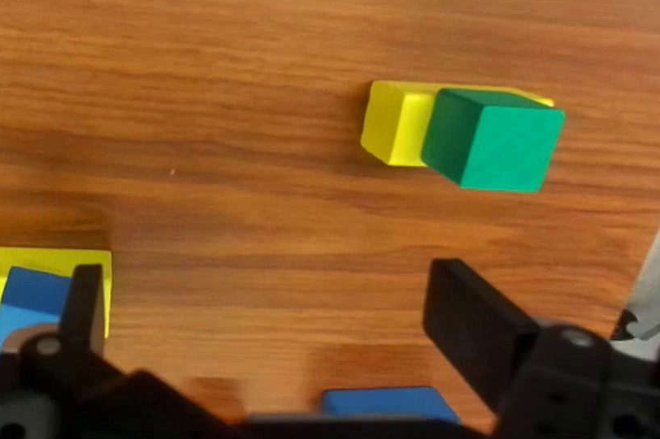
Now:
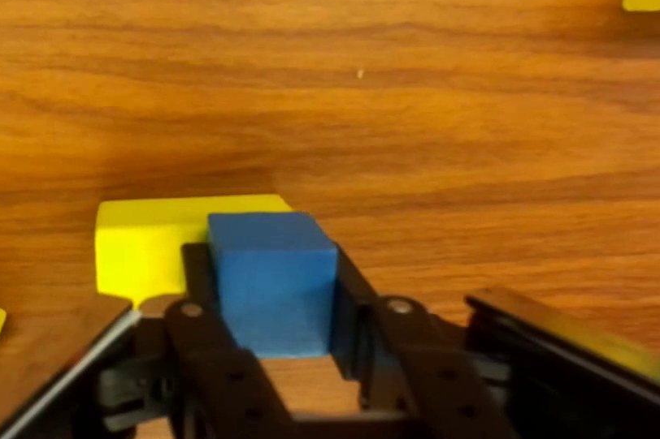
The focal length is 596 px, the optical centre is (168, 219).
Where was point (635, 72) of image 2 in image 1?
[370, 187]
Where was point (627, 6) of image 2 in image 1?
[364, 145]
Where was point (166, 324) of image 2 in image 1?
on the gripper
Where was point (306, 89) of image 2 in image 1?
[132, 180]
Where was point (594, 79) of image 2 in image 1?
[341, 189]
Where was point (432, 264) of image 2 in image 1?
[225, 306]
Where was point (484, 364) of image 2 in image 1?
on the gripper
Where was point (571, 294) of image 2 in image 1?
[326, 333]
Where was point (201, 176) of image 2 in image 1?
[54, 233]
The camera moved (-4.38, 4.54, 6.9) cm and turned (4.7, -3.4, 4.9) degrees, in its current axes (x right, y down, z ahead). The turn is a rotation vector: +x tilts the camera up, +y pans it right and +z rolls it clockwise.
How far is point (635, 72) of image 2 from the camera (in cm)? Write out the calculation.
Match in image 1: (370, 187)
Lens distortion: small
With the camera's turn undone = (370, 187) rotated by (-4.7, 3.4, -4.9) degrees = (408, 217)
Shift in x = 408 - 635 = -227 px
Pixels from centre = 408 - 168 = 240 px
Depth = (focal length · move right - pixels from centre · move ahead) / shift = (596 · (-4.38) - 240 · 6.9) / (-227) = (-2610.48 - 1656) / (-227) = -4266.48 / (-227) = 18.8 cm
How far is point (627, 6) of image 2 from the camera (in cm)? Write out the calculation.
Match in image 1: (364, 145)
Lens distortion: small
With the camera's turn undone = (364, 145) rotated by (-4.7, 3.4, -4.9) degrees = (397, 175)
Shift in x = 397 - 627 = -230 px
Pixels from centre = 397 - 168 = 229 px
Depth = (focal length · move right - pixels from centre · move ahead) / shift = (596 · (-4.38) - 229 · 6.9) / (-230) = (-2610.48 - 1580.1) / (-230) = -4190.58 / (-230) = 18.2 cm
